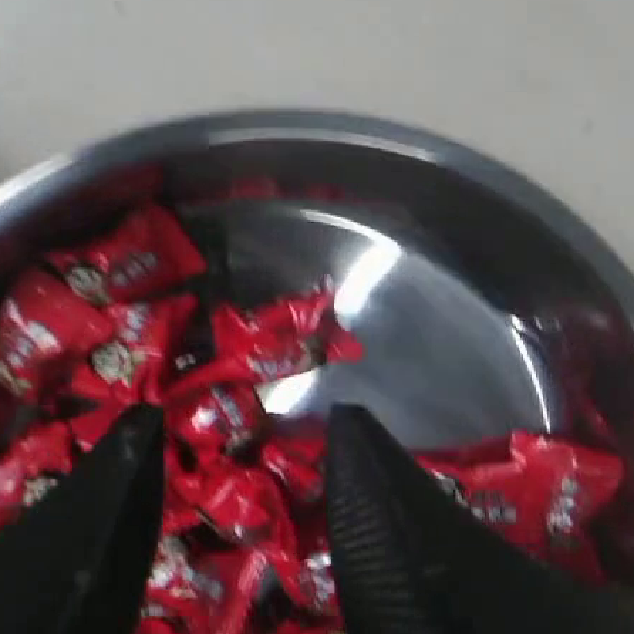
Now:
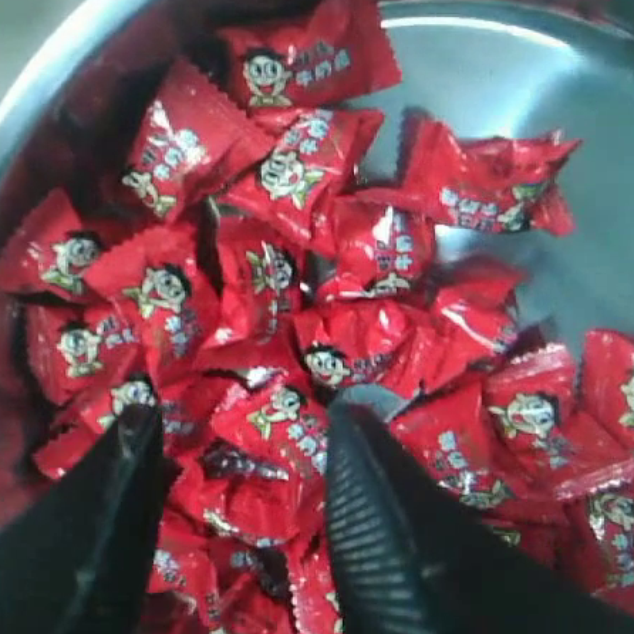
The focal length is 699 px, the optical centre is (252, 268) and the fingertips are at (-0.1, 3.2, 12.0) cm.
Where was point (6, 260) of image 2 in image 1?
out of view
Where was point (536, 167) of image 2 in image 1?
[310, 320]
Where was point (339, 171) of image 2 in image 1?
[159, 353]
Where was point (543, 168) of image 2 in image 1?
[316, 320]
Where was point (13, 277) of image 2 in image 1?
out of view
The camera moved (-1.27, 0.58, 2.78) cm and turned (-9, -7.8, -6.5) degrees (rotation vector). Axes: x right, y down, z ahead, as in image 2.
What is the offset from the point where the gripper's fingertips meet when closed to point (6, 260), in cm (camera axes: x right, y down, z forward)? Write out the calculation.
In image 1: out of view, so can't triangulate
Depth by eye ≈ 15.8 cm
Right of the camera = (x - centre x) * depth / focal length = (6 - 252) * 15.8 / 699 = -5.6 cm
Down from the camera = (y - centre y) * depth / focal length = (260 - 268) * 15.8 / 699 = -0.2 cm
Offset = (right, down, depth) - fingertips = (-5.6, -0.2, 15.8) - (-0.1, 3.2, 12.0) = (-5.5, -3.4, 3.8) cm
Between the fingers? no
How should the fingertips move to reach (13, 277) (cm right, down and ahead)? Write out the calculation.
In image 1: out of view, so can't triangulate
Depth by eye ≈ 15.9 cm
Right of the camera = (x - centre x) * depth / focal length = (13 - 252) * 15.9 / 699 = -5.4 cm
Down from the camera = (y - centre y) * depth / focal length = (277 - 268) * 15.9 / 699 = 0.2 cm
Offset = (right, down, depth) - fingertips = (-5.4, 0.2, 15.9) - (-0.1, 3.2, 12.0) = (-5.3, -3.0, 3.9) cm
Between the fingers? no
